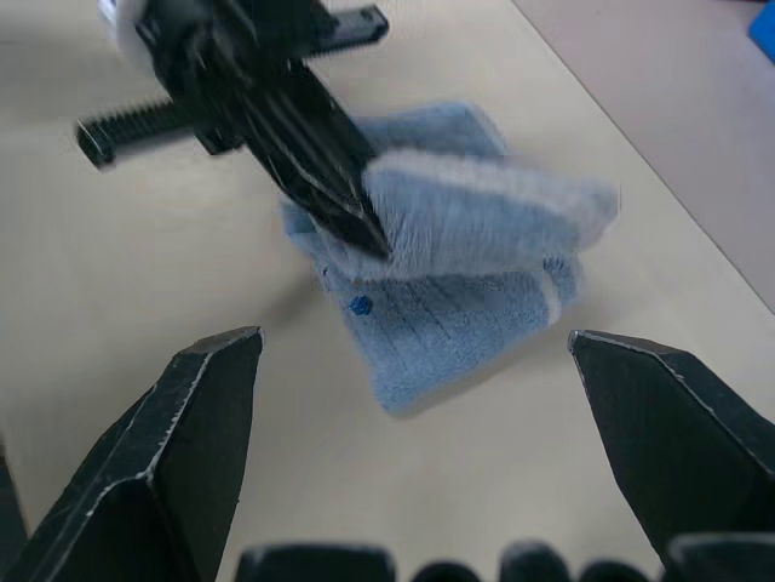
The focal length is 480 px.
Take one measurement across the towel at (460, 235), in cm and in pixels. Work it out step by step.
Physical size ≈ 14.4 cm
Edge pixels: (390, 117), (521, 338)
Apparent size = sqrt((521 - 390)^2 + (338 - 117)^2) = 257 px
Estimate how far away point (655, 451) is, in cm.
7.6
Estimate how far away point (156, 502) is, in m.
0.058
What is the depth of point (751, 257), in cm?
30.3
